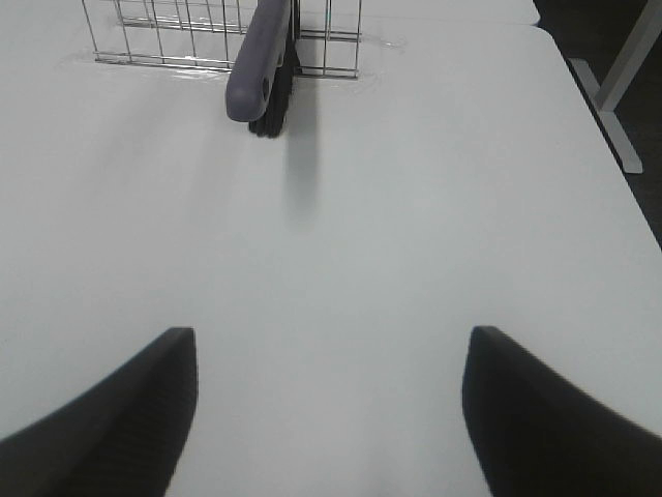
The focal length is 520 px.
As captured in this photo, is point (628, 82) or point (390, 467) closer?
point (390, 467)

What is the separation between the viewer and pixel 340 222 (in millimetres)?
457

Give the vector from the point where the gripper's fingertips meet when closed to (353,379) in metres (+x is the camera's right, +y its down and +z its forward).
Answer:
(0.015, 0.074, 0.244)

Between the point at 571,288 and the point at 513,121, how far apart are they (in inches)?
8.42

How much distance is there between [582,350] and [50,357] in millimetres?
384

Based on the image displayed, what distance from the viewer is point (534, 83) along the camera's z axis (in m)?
0.610

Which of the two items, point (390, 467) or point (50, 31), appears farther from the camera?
point (50, 31)

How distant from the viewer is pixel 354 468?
1.073ft

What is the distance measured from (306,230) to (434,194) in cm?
12.9

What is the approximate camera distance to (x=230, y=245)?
43.2 centimetres

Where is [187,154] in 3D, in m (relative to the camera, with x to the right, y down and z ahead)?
(-0.138, -0.073, 0.499)

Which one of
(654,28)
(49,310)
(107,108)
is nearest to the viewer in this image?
(49,310)

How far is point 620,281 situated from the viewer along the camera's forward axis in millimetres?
434

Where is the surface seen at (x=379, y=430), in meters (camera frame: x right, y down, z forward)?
(0.032, 0.132, 0.343)

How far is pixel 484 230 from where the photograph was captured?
461 millimetres

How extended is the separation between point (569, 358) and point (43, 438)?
387 mm

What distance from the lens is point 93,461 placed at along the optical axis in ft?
0.225

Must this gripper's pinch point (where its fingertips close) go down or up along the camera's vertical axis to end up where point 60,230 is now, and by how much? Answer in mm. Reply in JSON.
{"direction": "up", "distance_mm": 31}

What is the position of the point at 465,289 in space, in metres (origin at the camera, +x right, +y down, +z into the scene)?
(0.109, 0.048, 0.419)

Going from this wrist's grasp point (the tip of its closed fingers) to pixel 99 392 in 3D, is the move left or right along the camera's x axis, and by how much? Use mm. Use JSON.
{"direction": "left", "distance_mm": 38}

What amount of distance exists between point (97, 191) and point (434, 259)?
0.302m

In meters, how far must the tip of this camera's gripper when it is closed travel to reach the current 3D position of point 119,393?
0.050

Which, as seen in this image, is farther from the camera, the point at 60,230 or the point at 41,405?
the point at 60,230

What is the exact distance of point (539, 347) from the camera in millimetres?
390

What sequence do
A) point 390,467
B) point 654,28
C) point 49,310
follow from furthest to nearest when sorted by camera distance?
point 654,28 > point 49,310 > point 390,467

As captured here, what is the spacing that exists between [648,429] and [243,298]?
0.299 meters

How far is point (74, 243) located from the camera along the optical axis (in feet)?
1.390
